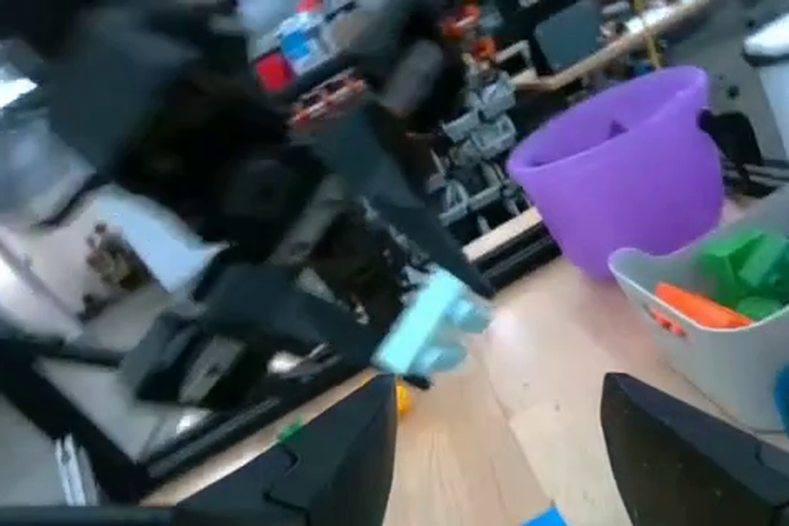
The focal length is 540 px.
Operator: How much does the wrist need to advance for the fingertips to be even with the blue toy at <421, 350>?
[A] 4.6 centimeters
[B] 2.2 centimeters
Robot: A
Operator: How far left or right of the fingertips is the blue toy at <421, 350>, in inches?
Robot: left: 0.7 inches
